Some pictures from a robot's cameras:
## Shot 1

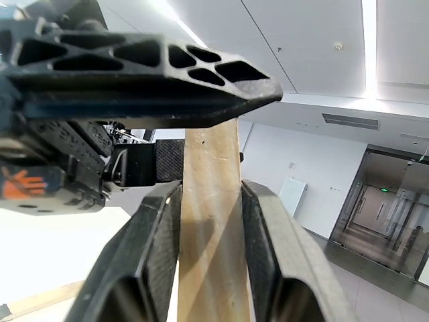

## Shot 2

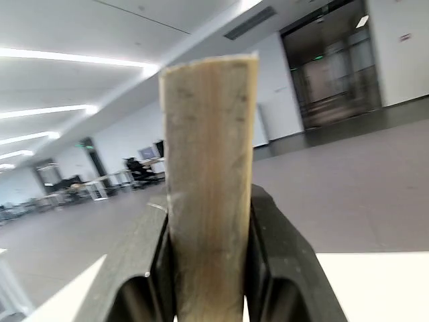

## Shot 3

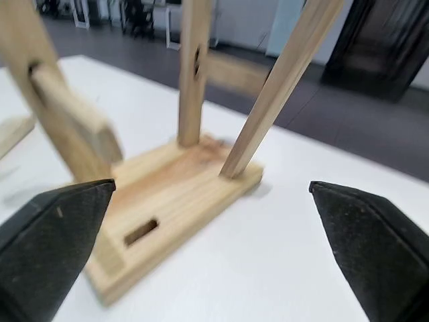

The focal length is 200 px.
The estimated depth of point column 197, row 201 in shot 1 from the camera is 9 centimetres.
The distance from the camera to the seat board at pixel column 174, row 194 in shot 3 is 25 centimetres.
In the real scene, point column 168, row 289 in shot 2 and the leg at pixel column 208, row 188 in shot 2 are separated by 3 centimetres, point to point.
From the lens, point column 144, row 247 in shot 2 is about 6 centimetres away.
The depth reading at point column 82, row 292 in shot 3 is 18 centimetres.
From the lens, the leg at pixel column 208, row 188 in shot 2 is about 6 centimetres away.
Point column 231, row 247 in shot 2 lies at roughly 6 centimetres from the camera.
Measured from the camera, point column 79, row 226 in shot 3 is 7 centimetres away.
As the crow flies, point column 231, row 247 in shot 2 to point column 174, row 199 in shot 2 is 2 centimetres.
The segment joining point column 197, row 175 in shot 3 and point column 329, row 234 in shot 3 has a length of 21 centimetres.
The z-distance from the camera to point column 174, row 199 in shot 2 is 6 centimetres.
